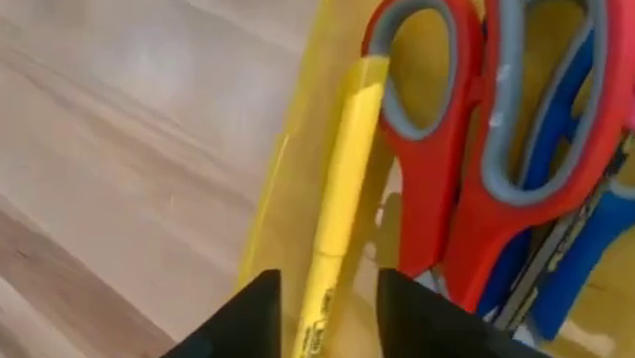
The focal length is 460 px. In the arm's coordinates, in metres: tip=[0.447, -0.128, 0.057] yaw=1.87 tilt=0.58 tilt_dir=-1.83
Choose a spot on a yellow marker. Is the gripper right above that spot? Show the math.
Yellow marker: pixel (328, 242)
Spot straight below the gripper: (401, 252)
Offset right in the picture ≈ -0.021 m
Offset up in the picture ≈ 0.003 m
Picture right, in the arm's axes = (cos(yaw), sin(yaw)) = (cos(1.87), sin(1.87)) = (-0.295, 0.956)
Picture up, in the arm's axes = (-sin(yaw), cos(yaw)) = (-0.956, -0.295)
Move = offset right × picture right + offset up × picture up = -0.021 × (-0.295, 0.956) + 0.003 × (-0.956, -0.295) = (0.003, -0.021) m
New position = tip + move = (0.447, -0.128) + (0.003, -0.021) = (0.450, -0.149) m
Length of the move = √(0.003² + (-0.021)²) = 0.021 m
Lined up (within 0.02 m)? 0.021 ≥ 0.02, so no
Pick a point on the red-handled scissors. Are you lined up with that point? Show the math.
Red-handled scissors: pixel (452, 165)
Spot straight below the gripper: (401, 252)
Offset right in the picture ≈ 0.019 m
Offset up in the picture ≈ 0.029 m
Picture right, in the arm's axes = (cos(yaw), sin(yaw)) = (cos(1.87), sin(1.87)) = (-0.295, 0.956)
Picture up, in the arm's axes = (-sin(yaw), cos(yaw)) = (-0.956, -0.295)
Move = offset right × picture right + offset up × picture up = 0.019 × (-0.295, 0.956) + 0.029 × (-0.956, -0.295) = (-0.033, 0.010) m
New position = tip + move = (0.447, -0.128) + (-0.033, 0.010) = (0.414, -0.118) m
Length of the move = √((-0.033)² + 0.010²) = 0.034 m
Lined up (within 0.02 m)? 0.034 ≥ 0.02, so no
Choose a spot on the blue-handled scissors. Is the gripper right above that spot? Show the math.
Blue-handled scissors: pixel (619, 214)
Spot straight below the gripper: (401, 252)
Offset right in the picture ≈ 0.060 m
Offset up in the picture ≈ 0.015 m
Picture right, in the arm's axes = (cos(yaw), sin(yaw)) = (cos(1.87), sin(1.87)) = (-0.295, 0.956)
Picture up, in the arm's axes = (-sin(yaw), cos(yaw)) = (-0.956, -0.295)
Move = offset right × picture right + offset up × picture up = 0.060 × (-0.295, 0.956) + 0.015 × (-0.956, -0.295) = (-0.032, 0.053) m
New position = tip + move = (0.447, -0.128) + (-0.032, 0.053) = (0.415, -0.075) m
Length of the move = √((-0.032)² + 0.053²) = 0.062 m
Lined up (within 0.02 m)? 0.062 ≥ 0.02, so no
